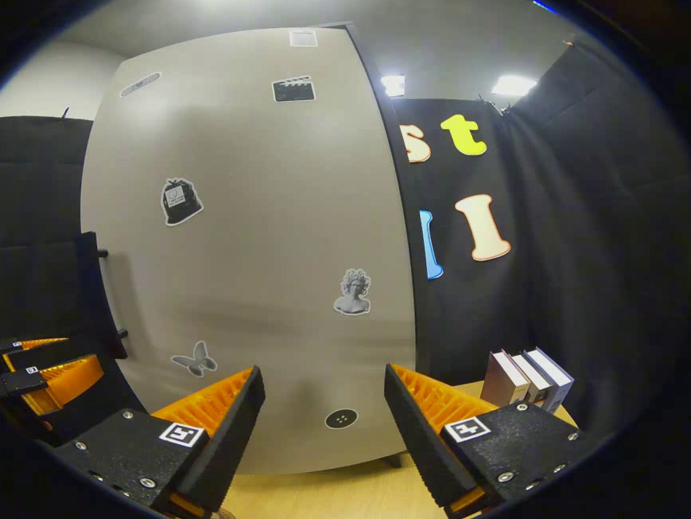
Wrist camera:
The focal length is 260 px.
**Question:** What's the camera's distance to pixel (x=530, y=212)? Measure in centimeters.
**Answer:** 78.6 cm.

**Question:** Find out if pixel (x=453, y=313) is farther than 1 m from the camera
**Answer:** No.

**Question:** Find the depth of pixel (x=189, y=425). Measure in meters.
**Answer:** 0.066 m.

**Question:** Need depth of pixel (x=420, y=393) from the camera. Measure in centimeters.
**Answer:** 10.9 cm.

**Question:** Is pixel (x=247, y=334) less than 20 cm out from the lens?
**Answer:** No.

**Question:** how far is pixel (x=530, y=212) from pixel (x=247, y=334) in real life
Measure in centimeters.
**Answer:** 104.4 cm.

